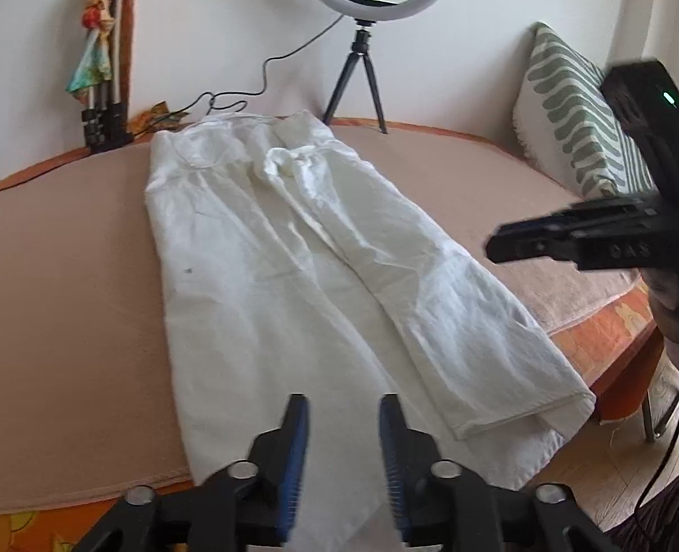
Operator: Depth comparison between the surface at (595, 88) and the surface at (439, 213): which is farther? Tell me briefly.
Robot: The surface at (595, 88), by depth.
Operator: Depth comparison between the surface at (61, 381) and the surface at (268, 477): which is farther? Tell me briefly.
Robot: The surface at (61, 381), by depth.
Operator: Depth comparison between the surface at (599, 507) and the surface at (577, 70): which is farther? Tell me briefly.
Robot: The surface at (577, 70), by depth.
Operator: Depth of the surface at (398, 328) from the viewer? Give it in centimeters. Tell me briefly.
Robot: 20.3 centimeters or so.
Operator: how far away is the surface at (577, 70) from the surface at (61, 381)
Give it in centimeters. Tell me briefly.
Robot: Just about 110.3 centimeters.
